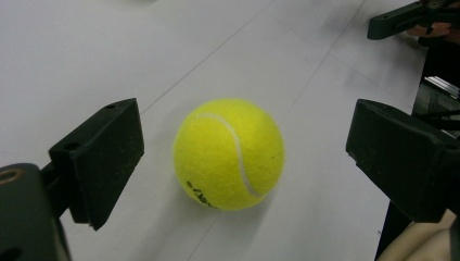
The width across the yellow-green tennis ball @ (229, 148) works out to 60 mm.
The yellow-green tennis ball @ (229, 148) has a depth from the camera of 114 mm.
